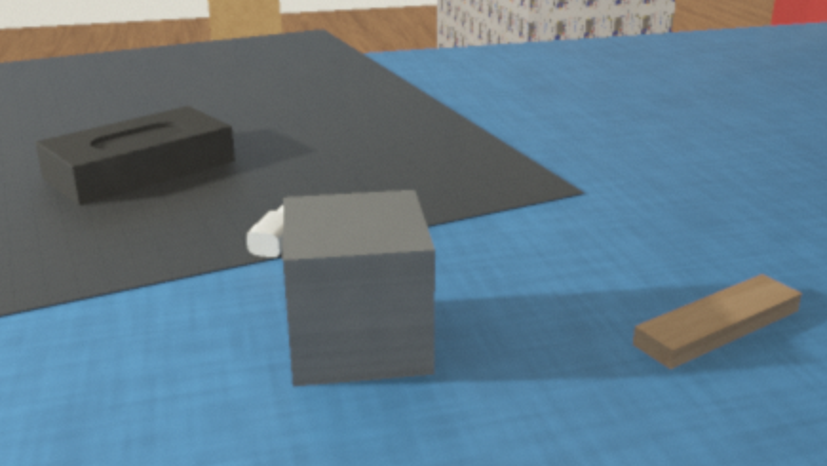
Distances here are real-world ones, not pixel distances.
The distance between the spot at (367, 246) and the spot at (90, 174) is 20.7cm.
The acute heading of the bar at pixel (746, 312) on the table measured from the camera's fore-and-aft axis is 58 degrees.
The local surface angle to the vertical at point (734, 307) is 90 degrees.
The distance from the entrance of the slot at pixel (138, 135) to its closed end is 0.3cm.
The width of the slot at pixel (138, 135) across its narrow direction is 2.4cm.
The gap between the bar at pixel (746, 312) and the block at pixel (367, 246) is 7.6cm.
